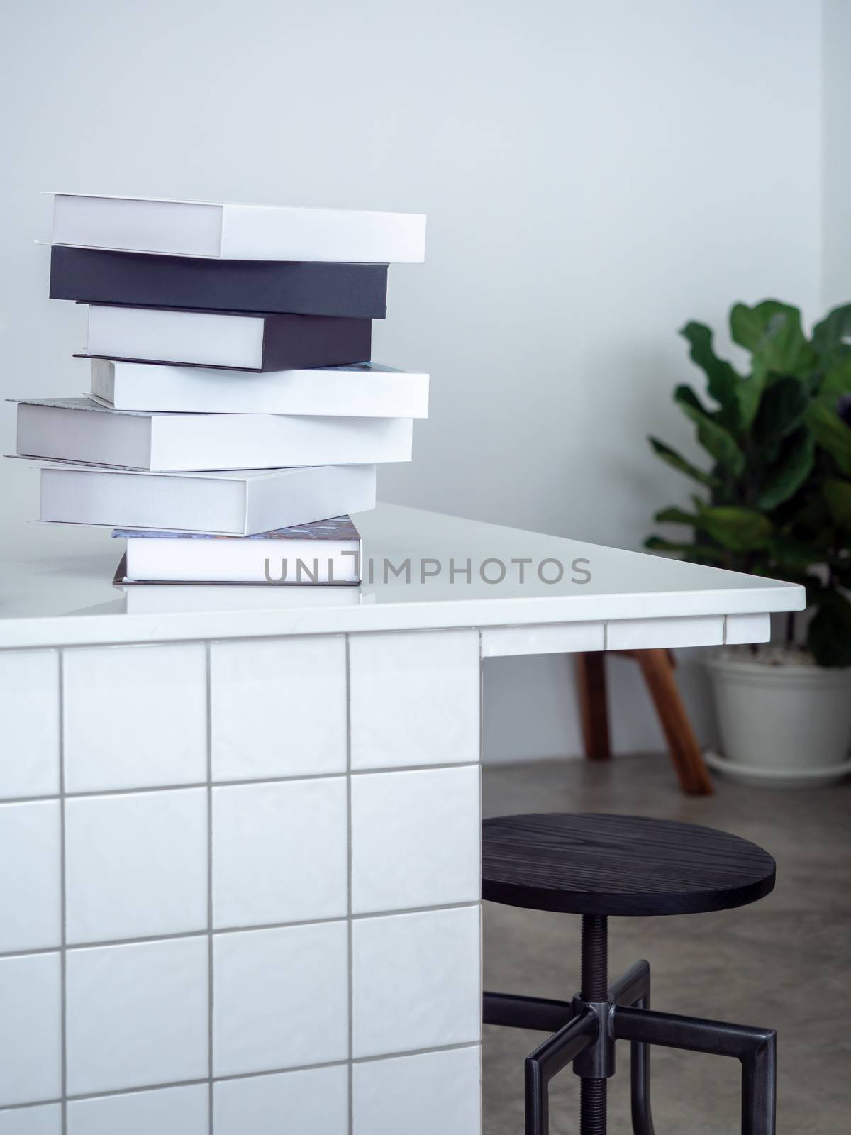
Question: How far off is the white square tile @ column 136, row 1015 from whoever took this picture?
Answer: roughly 1.332 m

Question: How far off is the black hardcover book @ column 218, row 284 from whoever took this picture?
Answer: roughly 1.391 m

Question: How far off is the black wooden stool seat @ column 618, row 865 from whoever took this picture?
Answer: roughly 1.646 m

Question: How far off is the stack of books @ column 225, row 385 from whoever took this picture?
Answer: roughly 1.406 m

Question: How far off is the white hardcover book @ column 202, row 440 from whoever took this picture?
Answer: roughly 1.399 m

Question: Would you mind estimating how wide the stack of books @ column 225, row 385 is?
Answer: roughly 0.295 m

